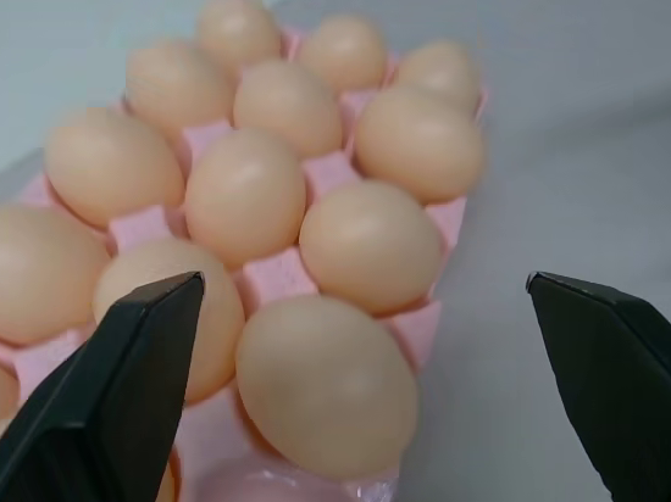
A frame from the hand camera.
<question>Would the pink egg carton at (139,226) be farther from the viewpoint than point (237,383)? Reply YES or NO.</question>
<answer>YES</answer>
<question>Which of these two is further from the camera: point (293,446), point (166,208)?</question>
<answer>point (166,208)</answer>
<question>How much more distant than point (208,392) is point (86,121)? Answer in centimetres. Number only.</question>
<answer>3.1</answer>
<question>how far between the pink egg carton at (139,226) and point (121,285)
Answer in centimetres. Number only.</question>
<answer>3.2</answer>
